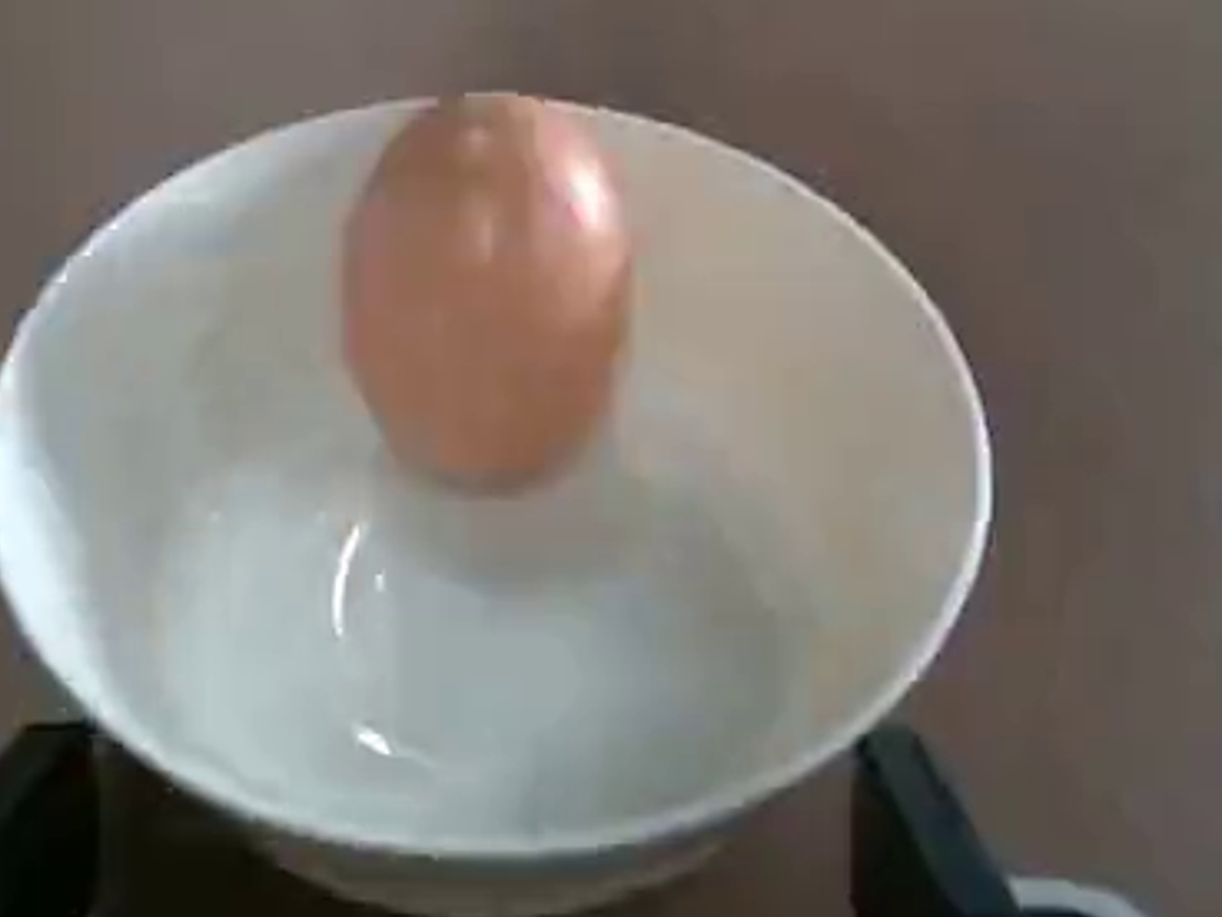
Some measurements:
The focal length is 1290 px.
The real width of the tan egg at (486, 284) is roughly 4.2 cm.
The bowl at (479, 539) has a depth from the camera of 19.2 cm.
